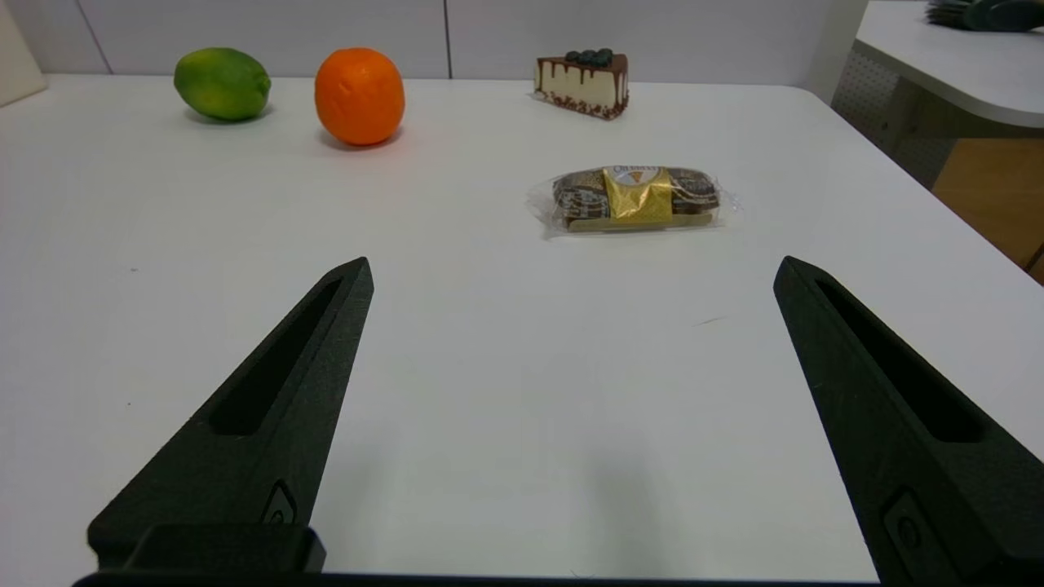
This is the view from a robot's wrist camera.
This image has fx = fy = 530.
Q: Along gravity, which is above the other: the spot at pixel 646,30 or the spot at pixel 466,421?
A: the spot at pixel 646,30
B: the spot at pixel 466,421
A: A
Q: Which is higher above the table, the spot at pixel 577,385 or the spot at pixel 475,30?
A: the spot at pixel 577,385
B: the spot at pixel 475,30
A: B
